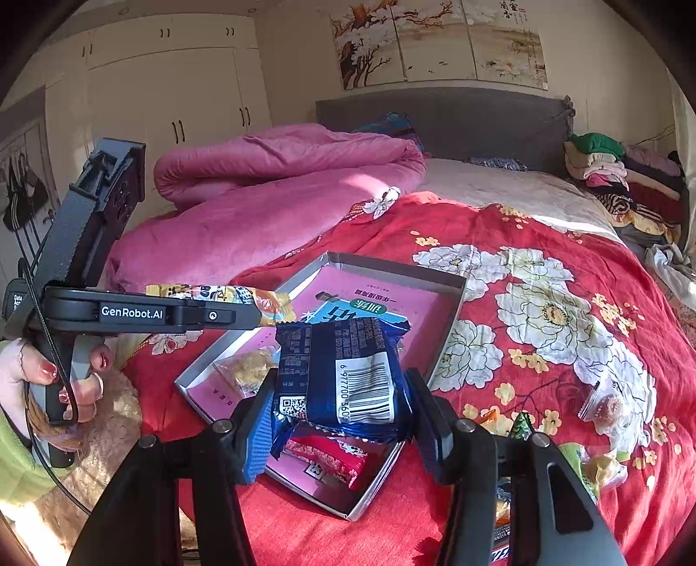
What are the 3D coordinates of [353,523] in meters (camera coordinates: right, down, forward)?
(0.006, 0.161, 0.148)

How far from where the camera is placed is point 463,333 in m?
0.287

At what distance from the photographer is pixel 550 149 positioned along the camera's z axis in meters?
1.206

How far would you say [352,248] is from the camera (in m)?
0.483

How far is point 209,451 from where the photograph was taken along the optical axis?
60 millimetres

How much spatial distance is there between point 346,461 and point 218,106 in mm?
2871

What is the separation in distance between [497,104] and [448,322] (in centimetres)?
201.2

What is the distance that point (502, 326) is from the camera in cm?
27.7

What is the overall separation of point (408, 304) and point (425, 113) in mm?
1991

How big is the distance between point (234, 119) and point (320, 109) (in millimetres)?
879

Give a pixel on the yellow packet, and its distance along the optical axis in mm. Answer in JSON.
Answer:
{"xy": [270, 302], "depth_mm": 195}

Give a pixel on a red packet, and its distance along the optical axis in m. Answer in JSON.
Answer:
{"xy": [326, 456], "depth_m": 0.171}

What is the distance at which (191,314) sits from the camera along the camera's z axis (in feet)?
0.431

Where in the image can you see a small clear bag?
(604, 405)

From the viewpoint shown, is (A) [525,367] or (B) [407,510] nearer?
(B) [407,510]

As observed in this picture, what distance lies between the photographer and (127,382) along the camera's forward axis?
0.262 m

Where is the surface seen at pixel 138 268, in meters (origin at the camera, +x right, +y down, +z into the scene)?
(-0.335, -0.059, 0.334)

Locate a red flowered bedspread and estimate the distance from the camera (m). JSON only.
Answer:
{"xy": [522, 227], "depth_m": 0.482}

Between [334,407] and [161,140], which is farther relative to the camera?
[161,140]

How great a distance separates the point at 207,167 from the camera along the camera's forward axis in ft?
2.182

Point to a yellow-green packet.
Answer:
(600, 466)

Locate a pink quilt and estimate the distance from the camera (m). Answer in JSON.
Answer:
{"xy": [260, 196], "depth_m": 0.601}

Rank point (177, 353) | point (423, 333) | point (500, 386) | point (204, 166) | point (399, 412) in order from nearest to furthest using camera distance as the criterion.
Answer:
point (399, 412), point (500, 386), point (423, 333), point (177, 353), point (204, 166)
